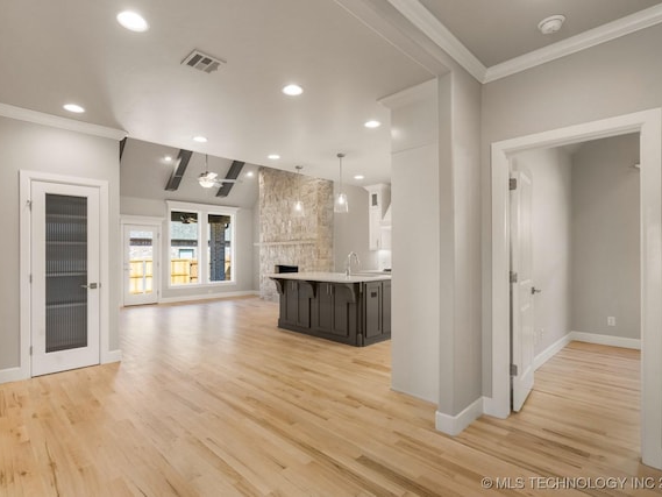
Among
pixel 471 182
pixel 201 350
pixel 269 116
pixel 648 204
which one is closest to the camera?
pixel 648 204

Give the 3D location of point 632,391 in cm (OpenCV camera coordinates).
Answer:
(279, 133, 365)

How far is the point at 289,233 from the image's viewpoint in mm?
10112

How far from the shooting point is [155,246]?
984 cm

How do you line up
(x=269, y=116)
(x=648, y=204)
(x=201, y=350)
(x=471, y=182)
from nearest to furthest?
(x=648, y=204), (x=471, y=182), (x=269, y=116), (x=201, y=350)

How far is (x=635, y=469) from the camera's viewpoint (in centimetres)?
244

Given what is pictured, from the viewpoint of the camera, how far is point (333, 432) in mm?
2867

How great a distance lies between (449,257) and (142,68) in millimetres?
2856

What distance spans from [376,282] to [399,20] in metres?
3.74

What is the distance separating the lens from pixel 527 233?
354 centimetres

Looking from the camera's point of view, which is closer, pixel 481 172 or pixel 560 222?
pixel 481 172

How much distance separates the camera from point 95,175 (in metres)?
4.43

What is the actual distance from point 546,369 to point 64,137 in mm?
5945

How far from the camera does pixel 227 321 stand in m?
7.19

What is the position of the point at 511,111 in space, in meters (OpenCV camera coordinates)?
(1.42, -1.09, 3.09)

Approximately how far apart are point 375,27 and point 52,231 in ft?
13.0

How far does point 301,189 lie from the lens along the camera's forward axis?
32.0ft

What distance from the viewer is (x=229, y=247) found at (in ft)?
37.6

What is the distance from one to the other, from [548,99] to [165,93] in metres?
3.23

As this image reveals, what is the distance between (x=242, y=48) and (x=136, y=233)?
799cm

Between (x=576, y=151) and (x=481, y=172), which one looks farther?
(x=576, y=151)

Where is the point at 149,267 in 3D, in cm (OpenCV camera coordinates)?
(-468, 48, 976)

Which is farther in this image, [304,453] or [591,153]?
[591,153]
